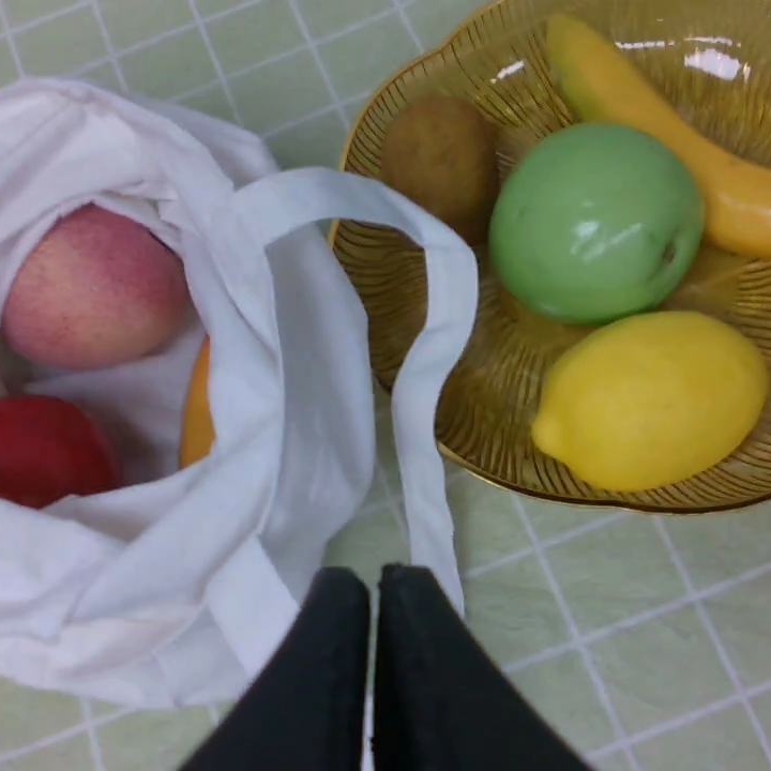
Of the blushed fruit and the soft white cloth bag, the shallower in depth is the soft white cloth bag.
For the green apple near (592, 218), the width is eight centimetres.
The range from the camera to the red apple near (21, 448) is thirty-five centimetres.
